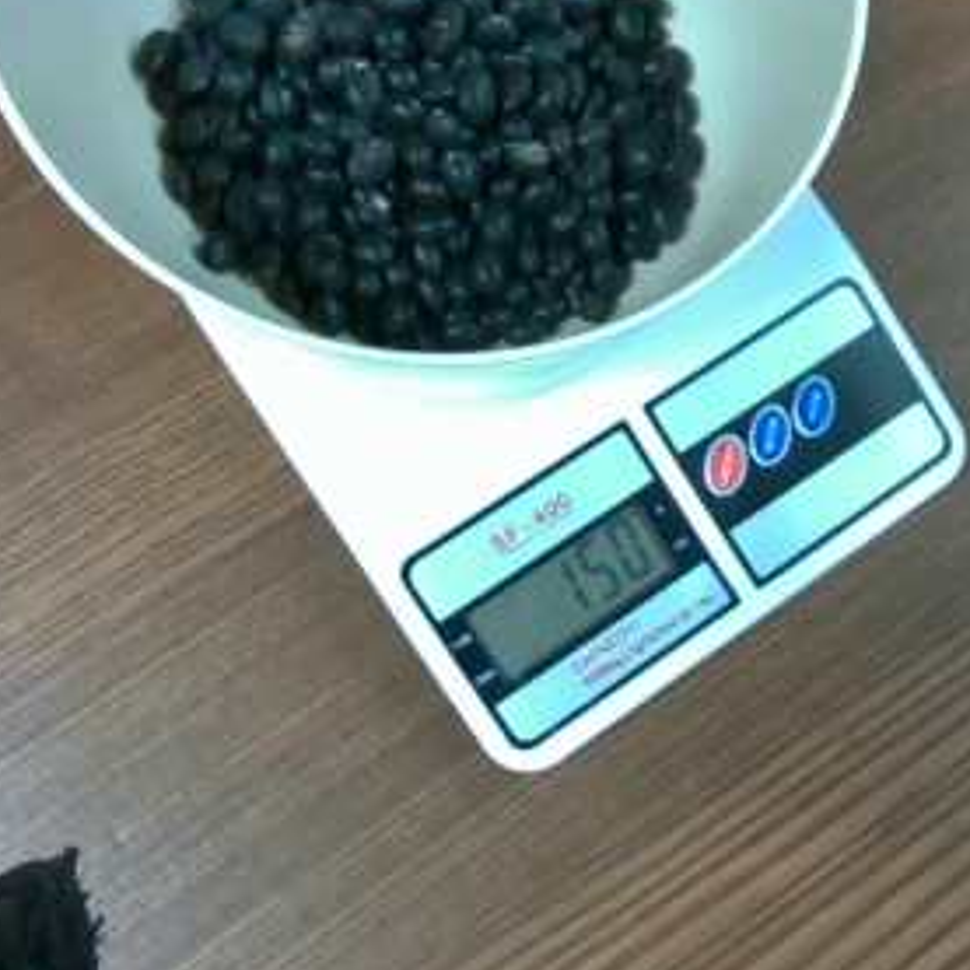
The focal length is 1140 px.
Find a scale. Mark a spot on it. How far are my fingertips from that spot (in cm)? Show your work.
Where the fingertips would meet: at (637, 930), depth ≈ 9.5 cm
Scale: at (586, 523), depth ≈ 28.4 cm
Forward = object depth − fingertip depth = 28.4 − 9.5 = 18.9 cm
Right of the fingertips ≈ -1.5 cm
Down from the fingertips ≈ -3.5 cm
Total distance = √(forward² + right² + down²) = √(18.9² + (-1.5)² + (-3.5)²) = 19.3 cm
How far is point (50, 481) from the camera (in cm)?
28.3
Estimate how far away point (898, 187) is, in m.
0.331
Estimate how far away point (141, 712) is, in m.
0.280
